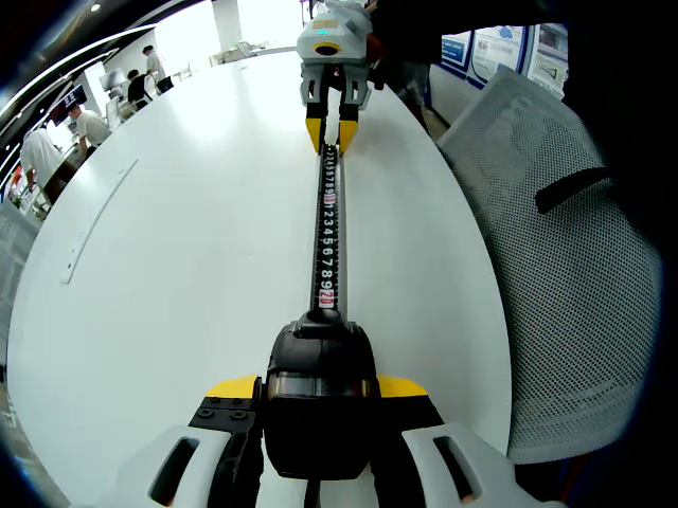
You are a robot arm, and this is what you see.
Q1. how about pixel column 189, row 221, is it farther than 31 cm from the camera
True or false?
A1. false

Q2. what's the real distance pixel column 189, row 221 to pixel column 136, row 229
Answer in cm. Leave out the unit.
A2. 10

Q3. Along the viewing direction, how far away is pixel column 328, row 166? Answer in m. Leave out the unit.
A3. 0.25

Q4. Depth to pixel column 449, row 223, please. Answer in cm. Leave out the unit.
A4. 21

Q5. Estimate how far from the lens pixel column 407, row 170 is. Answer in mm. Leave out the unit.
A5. 254

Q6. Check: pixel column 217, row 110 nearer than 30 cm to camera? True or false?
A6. false

